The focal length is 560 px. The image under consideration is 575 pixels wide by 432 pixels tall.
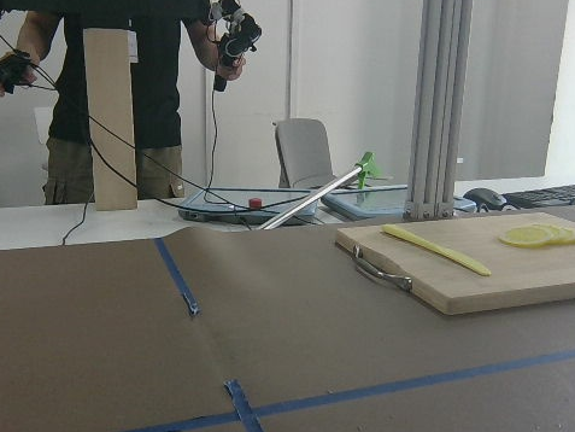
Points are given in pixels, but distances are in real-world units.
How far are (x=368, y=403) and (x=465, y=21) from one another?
576 millimetres

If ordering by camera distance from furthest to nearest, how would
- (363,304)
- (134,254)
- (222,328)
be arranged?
(134,254) → (363,304) → (222,328)

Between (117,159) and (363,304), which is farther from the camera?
(117,159)

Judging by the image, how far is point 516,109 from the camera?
2608 millimetres

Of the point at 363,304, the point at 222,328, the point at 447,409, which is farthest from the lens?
the point at 363,304

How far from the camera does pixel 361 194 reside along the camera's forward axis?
1.36 meters

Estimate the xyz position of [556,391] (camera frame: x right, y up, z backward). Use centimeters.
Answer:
(18.3, -12.0, -38.9)

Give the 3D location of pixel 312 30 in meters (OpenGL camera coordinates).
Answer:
(0.119, 0.878, -2.682)

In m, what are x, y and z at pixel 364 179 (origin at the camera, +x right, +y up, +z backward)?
(0.192, 0.092, -1.412)

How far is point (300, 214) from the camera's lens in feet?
3.80

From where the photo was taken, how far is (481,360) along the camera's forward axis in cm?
42.9

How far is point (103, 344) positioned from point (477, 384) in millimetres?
280

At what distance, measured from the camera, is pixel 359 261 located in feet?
2.02

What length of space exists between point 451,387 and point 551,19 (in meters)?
2.46

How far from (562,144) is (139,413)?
2.58 metres

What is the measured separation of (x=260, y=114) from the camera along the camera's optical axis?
2.69 m

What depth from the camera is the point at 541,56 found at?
8.143 feet

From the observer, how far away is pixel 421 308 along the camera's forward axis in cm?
52.1

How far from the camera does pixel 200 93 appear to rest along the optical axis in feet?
8.39

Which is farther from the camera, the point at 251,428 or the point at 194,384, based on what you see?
the point at 194,384

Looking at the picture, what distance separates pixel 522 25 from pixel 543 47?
0.15 metres

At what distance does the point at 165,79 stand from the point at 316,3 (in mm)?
1273
